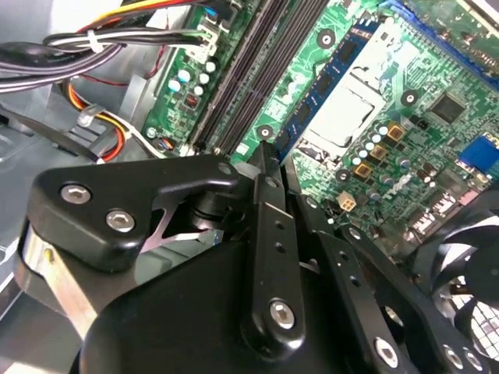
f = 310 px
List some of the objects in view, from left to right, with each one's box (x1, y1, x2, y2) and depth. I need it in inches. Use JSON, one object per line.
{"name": "power cable bundle", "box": [0, 0, 219, 94], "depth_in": 6.0}
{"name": "green motherboard", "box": [144, 0, 499, 256], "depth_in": 9.3}
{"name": "black cooling fan", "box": [412, 186, 499, 360], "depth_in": 7.8}

